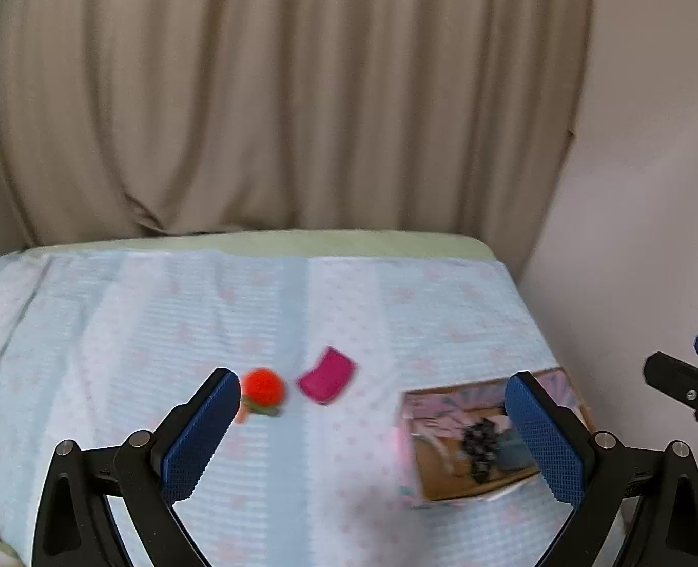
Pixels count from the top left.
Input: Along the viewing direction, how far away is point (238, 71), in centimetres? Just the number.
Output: 60.1
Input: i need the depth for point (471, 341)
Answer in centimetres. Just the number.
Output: 64.4
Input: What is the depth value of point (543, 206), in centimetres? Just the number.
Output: 81.2
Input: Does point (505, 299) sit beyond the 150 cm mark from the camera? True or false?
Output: false
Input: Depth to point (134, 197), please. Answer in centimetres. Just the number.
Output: 71.3
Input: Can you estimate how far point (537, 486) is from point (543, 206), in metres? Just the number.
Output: 0.781
